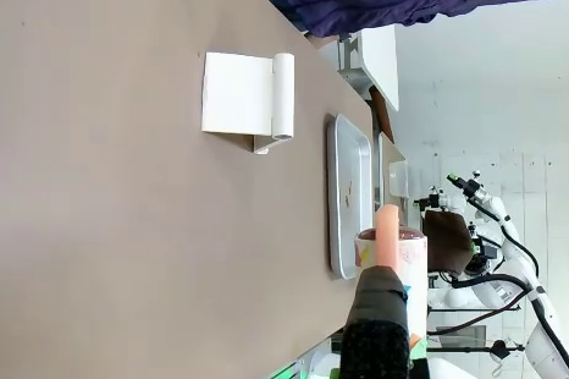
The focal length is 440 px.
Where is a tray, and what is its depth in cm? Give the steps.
Pixel: (349, 155)
Edge pixels: (348, 120), (353, 276)
Size in the image = sqrt((353 - 348)^2 + (276 - 120)^2) = 156 px
Actual size: about 37.2 cm
Distance = focal length * actual size / size in the image = 440 * 37.2 / 156 = 104.9 cm
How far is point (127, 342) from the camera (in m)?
0.373
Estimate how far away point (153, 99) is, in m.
0.408
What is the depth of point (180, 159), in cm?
45.6
